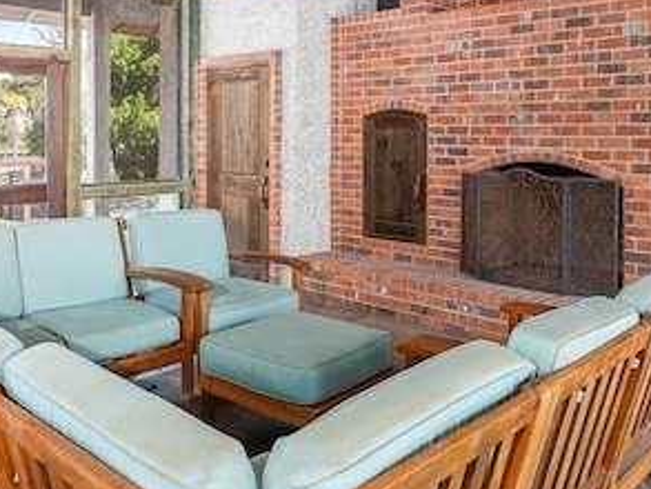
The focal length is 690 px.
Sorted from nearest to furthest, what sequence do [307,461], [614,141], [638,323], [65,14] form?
[307,461] < [638,323] < [614,141] < [65,14]

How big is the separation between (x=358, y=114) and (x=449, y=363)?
166 inches

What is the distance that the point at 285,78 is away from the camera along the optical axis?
18.5 feet

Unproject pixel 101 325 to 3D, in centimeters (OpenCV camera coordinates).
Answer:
(-103, 36, 321)

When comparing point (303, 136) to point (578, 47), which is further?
point (303, 136)

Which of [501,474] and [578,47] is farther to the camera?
[578,47]

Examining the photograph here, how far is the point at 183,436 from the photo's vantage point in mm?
1203

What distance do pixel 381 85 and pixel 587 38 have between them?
5.37ft

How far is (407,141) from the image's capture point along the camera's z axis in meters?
5.27

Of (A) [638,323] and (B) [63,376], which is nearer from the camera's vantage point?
(B) [63,376]

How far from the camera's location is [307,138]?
224 inches

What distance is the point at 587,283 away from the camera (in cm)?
439

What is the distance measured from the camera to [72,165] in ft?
18.4

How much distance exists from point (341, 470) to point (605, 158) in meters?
3.63

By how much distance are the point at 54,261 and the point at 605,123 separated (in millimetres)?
3284

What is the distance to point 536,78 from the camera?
448 cm

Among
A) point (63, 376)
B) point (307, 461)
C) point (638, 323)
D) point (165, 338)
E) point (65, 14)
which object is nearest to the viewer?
point (307, 461)

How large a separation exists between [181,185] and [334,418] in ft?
17.7

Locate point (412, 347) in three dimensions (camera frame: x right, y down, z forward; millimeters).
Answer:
(334, 390, 2771)

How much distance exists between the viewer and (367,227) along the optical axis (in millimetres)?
5596

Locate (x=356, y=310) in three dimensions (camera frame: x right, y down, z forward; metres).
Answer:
(0.22, 0.46, 5.19)

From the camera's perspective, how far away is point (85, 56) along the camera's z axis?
18.4 ft

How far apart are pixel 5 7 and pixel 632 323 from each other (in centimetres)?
499
